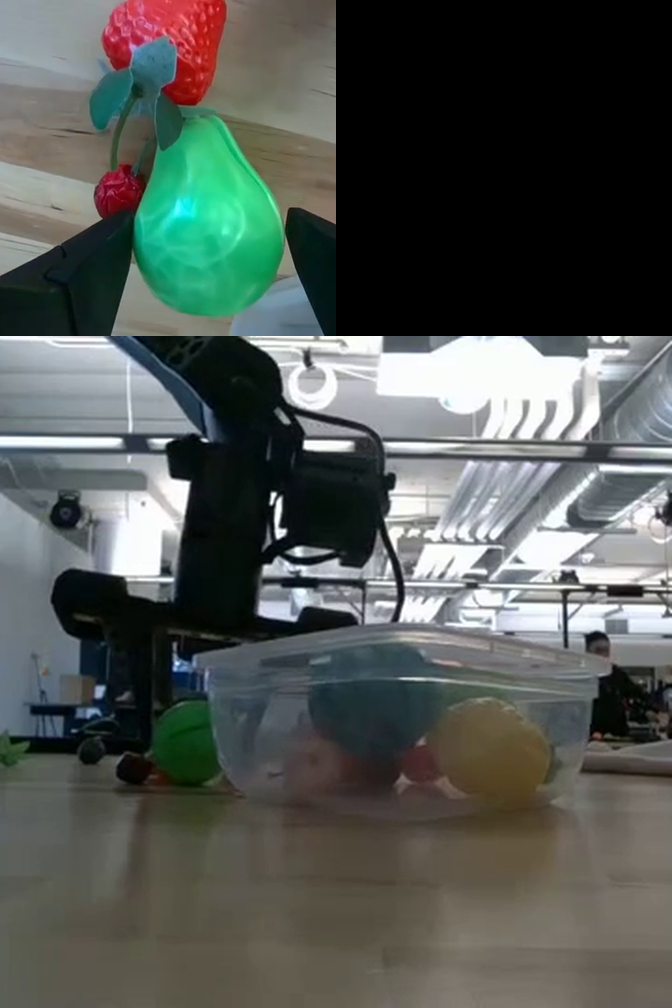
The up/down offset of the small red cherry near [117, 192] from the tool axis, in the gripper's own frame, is 0.4 inches up.
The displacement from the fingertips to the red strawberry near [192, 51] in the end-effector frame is 0.4 inches to the left, 2.3 inches up and 0.7 inches back.
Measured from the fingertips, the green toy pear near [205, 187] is 1.1 inches away.
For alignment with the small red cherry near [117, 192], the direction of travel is left.
